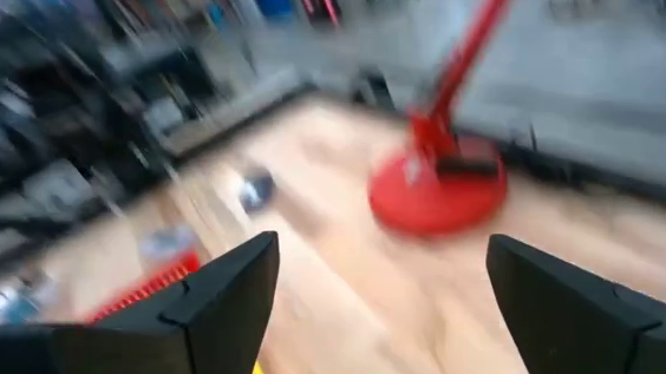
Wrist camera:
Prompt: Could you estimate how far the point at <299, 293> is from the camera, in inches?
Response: 14.9 inches.

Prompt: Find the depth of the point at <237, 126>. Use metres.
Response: 0.770 metres.

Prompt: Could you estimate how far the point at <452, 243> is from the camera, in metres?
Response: 0.359 metres.

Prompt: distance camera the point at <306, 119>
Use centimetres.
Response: 70.4 centimetres.

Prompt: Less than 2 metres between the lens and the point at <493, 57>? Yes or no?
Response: No.

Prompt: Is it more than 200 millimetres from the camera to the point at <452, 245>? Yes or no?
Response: Yes.

